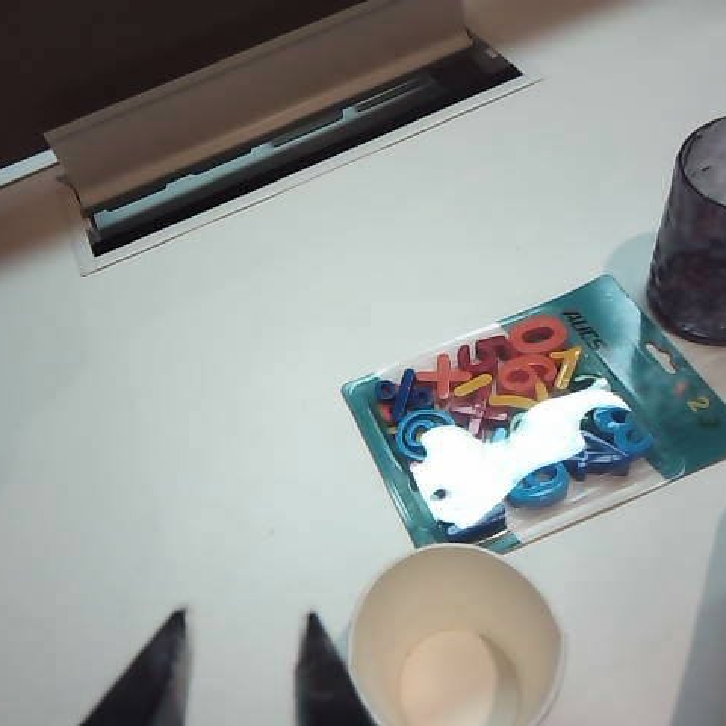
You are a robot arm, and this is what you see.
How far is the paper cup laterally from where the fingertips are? That's 7.4 centimeters right.
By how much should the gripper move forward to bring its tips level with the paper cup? It's 15.3 centimeters.
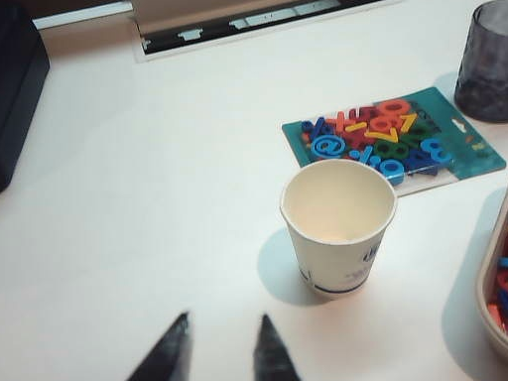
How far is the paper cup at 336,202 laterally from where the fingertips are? That's 6.0 centimeters right.
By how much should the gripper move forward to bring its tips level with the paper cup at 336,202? It's 21.5 centimeters.
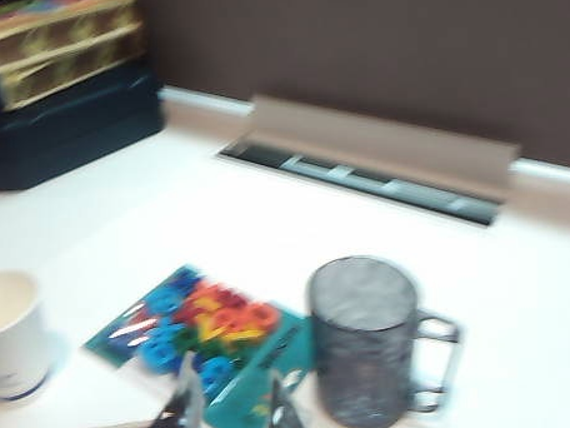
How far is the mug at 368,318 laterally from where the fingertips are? That's 5.9 centimeters right.
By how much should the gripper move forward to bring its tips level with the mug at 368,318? It's 20.1 centimeters.
